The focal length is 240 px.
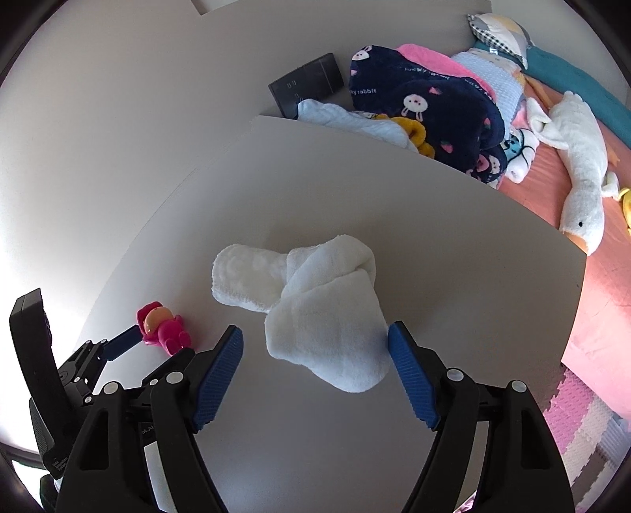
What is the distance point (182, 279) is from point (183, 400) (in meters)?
0.201

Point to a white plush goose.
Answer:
(580, 166)

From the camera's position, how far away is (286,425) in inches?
5.64

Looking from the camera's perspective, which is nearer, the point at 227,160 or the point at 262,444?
the point at 262,444

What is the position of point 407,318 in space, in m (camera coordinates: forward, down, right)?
(0.153, 0.036, 0.063)

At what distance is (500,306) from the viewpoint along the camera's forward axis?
13.3cm

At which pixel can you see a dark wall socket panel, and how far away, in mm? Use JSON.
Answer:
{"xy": [308, 85], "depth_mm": 374}

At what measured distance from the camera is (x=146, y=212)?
1.016 ft

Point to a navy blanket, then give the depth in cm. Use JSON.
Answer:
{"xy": [426, 107], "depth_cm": 29.4}

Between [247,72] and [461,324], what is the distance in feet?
1.442

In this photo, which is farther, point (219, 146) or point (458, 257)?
point (219, 146)

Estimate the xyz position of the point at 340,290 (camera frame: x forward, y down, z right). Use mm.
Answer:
(115, 12, 12)

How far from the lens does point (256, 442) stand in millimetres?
141

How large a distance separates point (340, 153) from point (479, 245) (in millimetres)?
171

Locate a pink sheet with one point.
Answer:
(592, 284)

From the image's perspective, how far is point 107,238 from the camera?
274mm

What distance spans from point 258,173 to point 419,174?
0.183 metres

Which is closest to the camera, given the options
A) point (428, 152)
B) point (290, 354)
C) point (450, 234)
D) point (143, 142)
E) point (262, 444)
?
point (290, 354)

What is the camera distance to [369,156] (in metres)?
0.230

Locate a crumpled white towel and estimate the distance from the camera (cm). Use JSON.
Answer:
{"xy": [316, 304], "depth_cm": 11.2}

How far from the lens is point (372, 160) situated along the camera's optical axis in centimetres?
22.6

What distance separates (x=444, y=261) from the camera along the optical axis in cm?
16.1
